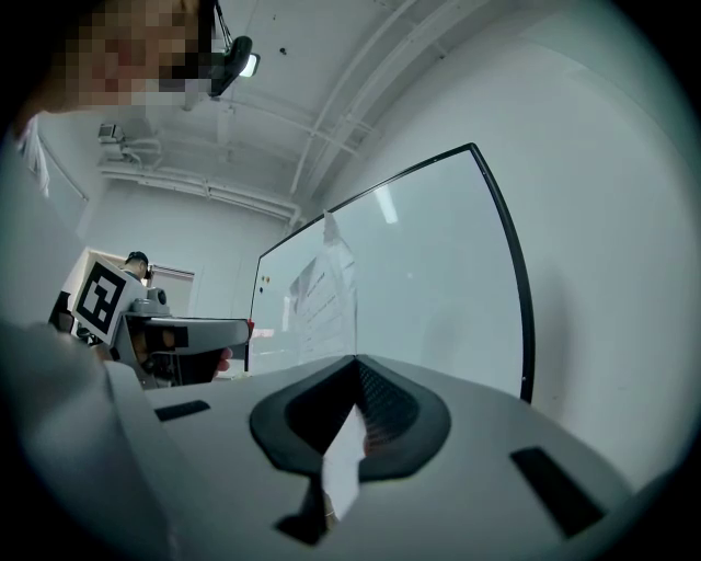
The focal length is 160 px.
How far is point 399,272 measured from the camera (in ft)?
1.13

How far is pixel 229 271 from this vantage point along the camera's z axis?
77.39 inches

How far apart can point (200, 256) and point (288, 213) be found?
1439 millimetres

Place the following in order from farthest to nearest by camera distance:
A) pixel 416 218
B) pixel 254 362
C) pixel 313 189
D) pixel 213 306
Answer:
1. pixel 313 189
2. pixel 213 306
3. pixel 254 362
4. pixel 416 218

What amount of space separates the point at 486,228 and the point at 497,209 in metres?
0.04

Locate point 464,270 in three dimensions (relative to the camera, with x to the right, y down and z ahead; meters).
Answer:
(0.197, -0.012, 0.258)

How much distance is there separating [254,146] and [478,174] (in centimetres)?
309.4

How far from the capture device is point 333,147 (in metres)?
1.81

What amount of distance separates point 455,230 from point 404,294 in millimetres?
160

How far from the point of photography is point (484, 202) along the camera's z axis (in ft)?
0.82

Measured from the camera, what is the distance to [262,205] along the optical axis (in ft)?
7.23

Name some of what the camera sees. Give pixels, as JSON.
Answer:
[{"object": "paper", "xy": [343, 466]}]

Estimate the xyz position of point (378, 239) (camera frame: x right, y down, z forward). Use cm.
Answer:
(6.4, -9.3, 39.9)

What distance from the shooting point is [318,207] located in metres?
2.78

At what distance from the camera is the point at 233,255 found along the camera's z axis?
204.1cm

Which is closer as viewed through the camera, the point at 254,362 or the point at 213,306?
the point at 254,362

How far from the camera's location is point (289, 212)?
2442 millimetres

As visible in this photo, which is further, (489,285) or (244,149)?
(244,149)
